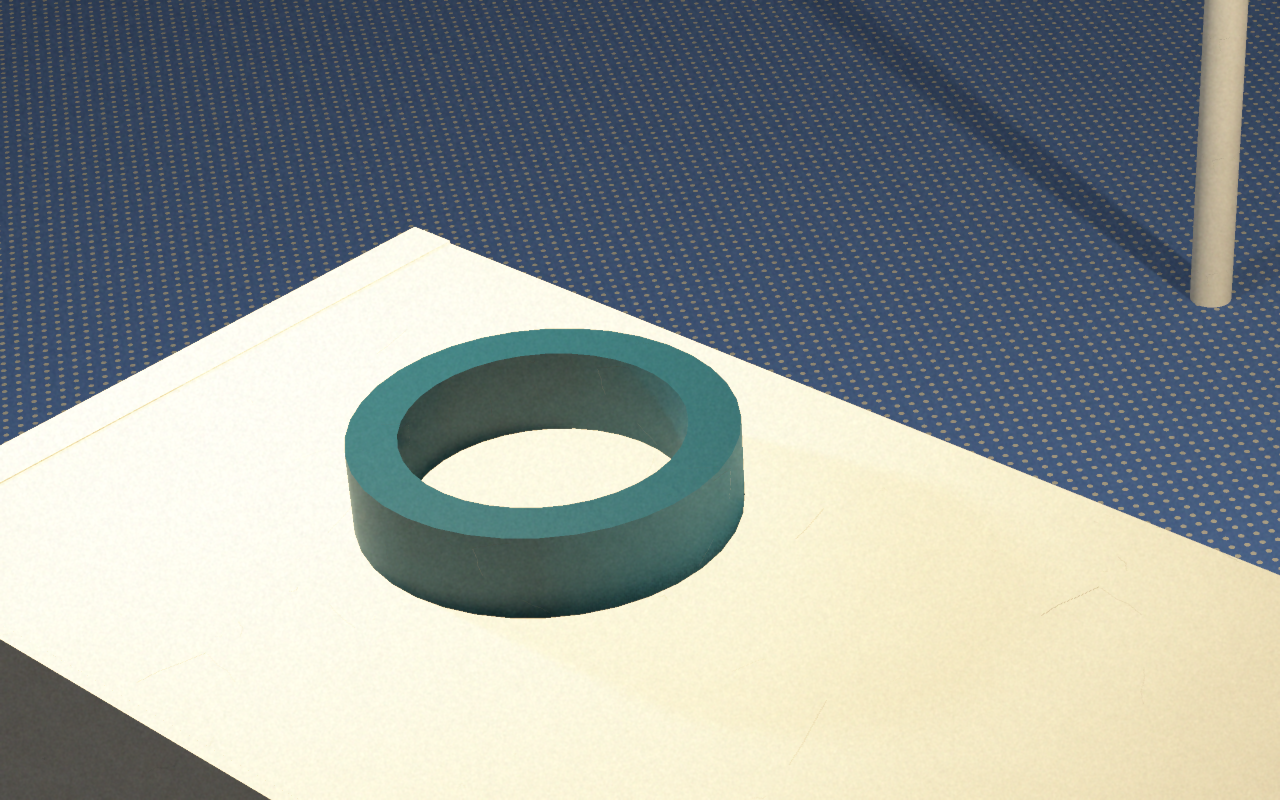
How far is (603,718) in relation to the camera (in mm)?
689

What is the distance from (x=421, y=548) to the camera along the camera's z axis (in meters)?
0.73

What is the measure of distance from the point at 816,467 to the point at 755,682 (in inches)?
3.79

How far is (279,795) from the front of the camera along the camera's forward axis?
0.67 metres

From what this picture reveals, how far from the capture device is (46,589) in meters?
0.75

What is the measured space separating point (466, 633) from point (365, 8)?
183.8 centimetres

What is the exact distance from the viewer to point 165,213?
2195 mm

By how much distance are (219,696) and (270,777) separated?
0.118 feet

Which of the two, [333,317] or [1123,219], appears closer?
[333,317]

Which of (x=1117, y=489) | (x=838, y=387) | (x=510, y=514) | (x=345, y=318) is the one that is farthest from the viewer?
(x=838, y=387)

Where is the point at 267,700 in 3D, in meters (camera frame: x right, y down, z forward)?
(-0.090, 0.072, 0.703)

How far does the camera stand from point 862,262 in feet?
6.79

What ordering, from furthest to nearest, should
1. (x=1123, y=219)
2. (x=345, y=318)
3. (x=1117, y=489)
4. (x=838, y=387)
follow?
(x=1123, y=219) → (x=838, y=387) → (x=1117, y=489) → (x=345, y=318)

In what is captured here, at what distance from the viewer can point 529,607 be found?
0.72 meters

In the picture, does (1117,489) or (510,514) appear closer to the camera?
(510,514)

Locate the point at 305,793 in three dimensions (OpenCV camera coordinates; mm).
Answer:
(-77, 91, 671)

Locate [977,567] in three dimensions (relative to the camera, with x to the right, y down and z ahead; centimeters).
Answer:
(8.5, 4.2, 73.4)

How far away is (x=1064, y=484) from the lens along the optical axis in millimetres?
1810

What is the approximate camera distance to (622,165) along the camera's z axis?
7.290ft

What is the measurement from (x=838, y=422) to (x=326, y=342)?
15.7 cm

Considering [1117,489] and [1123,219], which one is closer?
[1117,489]

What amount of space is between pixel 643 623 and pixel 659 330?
0.478ft

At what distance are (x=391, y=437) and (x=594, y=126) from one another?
1.54 metres
